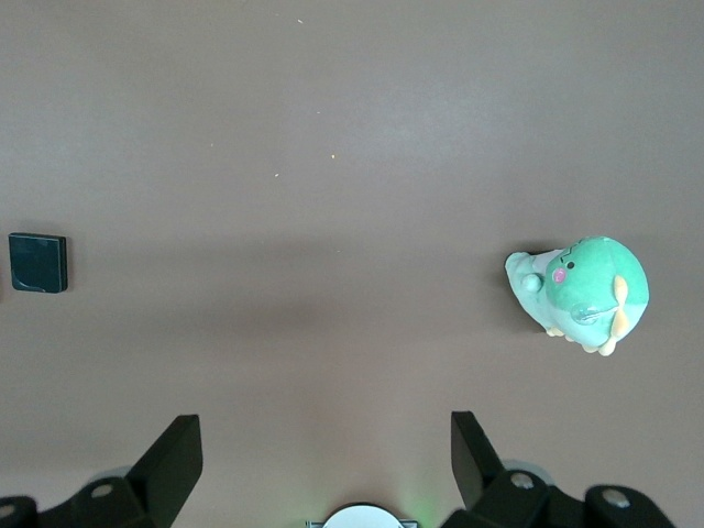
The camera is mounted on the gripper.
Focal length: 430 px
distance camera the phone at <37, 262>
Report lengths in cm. 61.0 centimeters.
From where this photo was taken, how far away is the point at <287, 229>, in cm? 61.5 centimeters.
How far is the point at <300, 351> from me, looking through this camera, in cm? 65.4 centimeters.
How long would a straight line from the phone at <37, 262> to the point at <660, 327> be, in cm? 92.7 centimeters.
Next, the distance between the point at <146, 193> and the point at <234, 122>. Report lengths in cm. 16.4 centimeters.
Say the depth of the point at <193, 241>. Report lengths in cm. 62.1 centimeters.
